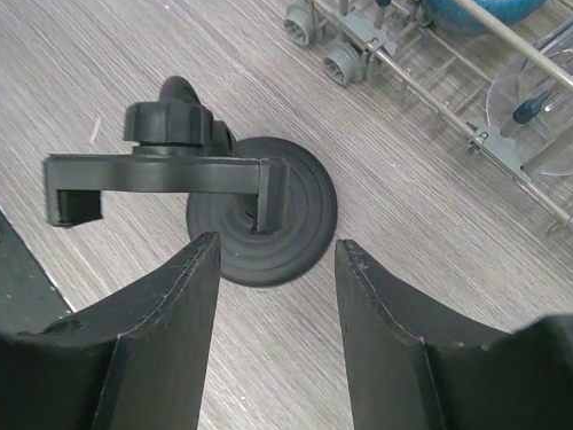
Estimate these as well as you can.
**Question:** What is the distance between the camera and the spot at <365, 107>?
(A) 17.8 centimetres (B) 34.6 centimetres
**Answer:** B

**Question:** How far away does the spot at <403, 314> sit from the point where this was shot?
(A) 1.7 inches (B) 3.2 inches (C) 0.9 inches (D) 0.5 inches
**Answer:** B

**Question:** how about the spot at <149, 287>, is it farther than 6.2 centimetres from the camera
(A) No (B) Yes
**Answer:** B

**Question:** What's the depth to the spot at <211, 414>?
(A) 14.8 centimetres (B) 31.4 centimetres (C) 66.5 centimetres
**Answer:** B

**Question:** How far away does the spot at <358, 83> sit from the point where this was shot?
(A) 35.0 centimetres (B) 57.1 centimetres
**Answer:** A

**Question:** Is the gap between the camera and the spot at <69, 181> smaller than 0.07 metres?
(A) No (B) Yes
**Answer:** A

